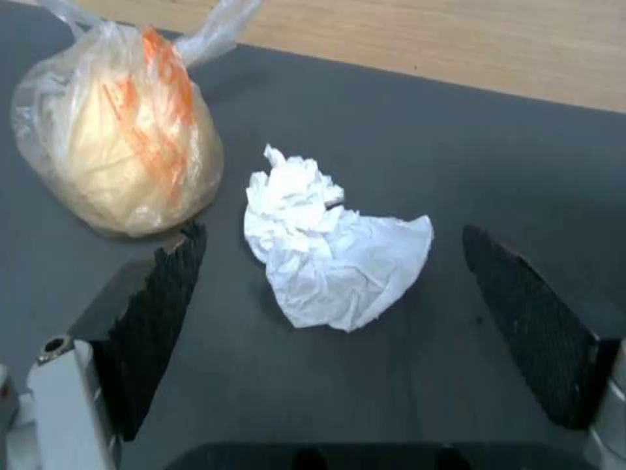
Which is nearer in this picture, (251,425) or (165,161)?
(251,425)

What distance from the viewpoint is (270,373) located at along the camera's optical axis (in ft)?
0.462

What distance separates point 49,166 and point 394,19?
31.1cm

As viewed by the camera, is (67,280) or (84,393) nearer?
(84,393)

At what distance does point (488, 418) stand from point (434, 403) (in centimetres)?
2.3

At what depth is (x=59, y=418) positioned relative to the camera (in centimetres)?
6.2

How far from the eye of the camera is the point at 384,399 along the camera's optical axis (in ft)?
0.454

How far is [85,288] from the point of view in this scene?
165 mm

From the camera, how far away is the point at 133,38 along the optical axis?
0.497ft

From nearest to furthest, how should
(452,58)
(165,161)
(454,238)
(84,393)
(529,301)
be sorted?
1. (84,393)
2. (529,301)
3. (165,161)
4. (454,238)
5. (452,58)

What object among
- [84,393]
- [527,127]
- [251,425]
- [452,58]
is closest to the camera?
[84,393]

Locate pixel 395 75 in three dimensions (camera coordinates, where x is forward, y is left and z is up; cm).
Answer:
(27.6, -7.0, 10.3)

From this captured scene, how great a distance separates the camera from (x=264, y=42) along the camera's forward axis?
0.286 m

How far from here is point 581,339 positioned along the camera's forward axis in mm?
75

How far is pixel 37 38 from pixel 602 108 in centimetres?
49.2

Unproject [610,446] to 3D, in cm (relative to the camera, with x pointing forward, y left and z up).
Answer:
(7.2, -6.6, -3.6)

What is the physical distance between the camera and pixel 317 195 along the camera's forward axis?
15.9 centimetres

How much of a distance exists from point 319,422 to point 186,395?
0.057 m

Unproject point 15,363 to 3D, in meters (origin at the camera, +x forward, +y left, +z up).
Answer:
(0.146, 0.139, -0.045)

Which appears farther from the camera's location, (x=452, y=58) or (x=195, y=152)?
(x=452, y=58)

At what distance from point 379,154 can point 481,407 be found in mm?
132

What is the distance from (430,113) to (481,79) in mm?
83

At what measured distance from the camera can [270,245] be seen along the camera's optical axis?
15.7cm
